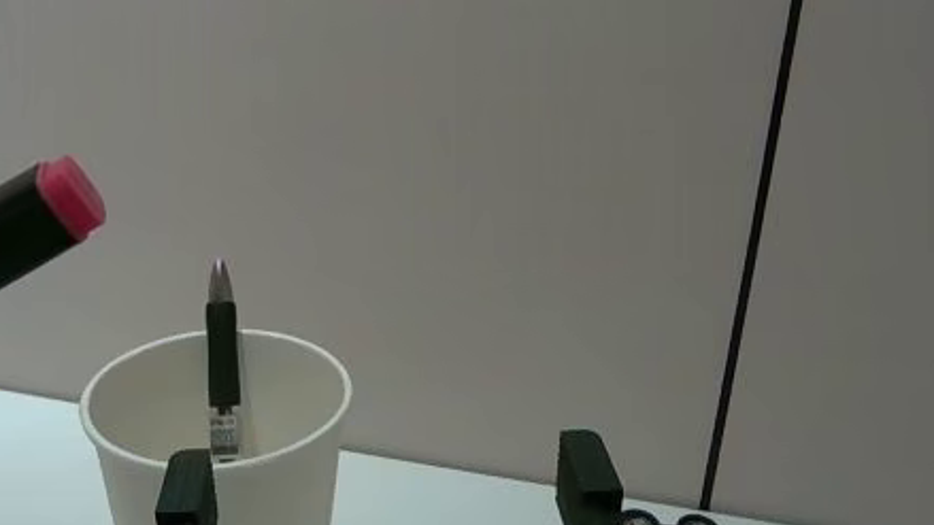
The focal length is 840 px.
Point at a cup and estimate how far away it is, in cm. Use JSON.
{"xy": [143, 411], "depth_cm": 30.7}
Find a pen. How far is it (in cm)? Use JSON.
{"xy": [224, 336], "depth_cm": 31.5}
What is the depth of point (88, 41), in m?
0.405
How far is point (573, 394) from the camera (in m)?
0.401
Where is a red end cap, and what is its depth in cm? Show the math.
Location: (67, 190)
Edges: (44, 162), (95, 226)
Apparent size = √((95 − 44)² + (226 − 162)²) = 82 px
Actual size ≈ 1.4 cm
Depth = focal length × actual size / apparent size = 840 × 1.4 / 82 = 14.3 cm
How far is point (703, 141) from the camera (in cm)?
34.5
